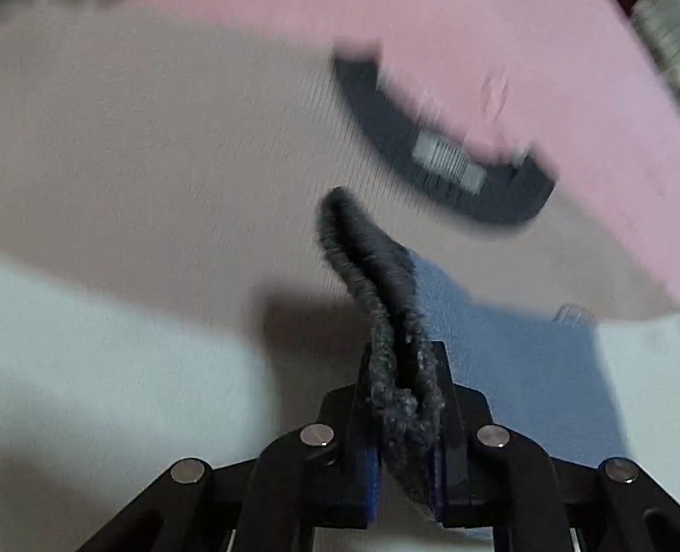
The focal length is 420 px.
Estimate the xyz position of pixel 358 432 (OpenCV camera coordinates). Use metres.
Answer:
(0.003, 0.032, 0.081)

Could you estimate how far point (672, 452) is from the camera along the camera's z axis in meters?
0.216

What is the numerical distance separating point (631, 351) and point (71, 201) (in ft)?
1.053

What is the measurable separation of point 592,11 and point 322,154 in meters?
0.831

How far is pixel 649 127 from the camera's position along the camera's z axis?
1.454 feet

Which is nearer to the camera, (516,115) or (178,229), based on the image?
(178,229)

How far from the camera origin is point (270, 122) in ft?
0.588

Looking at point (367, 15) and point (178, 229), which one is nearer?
point (178, 229)

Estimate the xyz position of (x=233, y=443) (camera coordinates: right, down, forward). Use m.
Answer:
(-0.036, 0.055, 0.128)

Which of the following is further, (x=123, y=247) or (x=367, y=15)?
(x=367, y=15)

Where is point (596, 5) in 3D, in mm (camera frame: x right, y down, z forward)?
(568, -619, 668)

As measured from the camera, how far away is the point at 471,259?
0.203 m

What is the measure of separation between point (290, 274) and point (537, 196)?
17.9 centimetres

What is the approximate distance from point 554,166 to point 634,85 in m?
0.439

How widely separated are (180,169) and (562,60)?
444mm

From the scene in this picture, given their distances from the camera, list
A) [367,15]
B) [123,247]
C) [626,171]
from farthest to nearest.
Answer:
1. [626,171]
2. [367,15]
3. [123,247]

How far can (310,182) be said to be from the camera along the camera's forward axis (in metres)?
0.178

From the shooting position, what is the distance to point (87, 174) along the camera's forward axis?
13.6 centimetres

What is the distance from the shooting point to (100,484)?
0.105 metres

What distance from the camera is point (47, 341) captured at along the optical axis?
11.4 centimetres

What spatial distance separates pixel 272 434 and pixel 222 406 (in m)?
0.019

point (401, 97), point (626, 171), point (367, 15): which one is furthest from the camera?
point (626, 171)

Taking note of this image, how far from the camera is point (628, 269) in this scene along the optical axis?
26.4cm
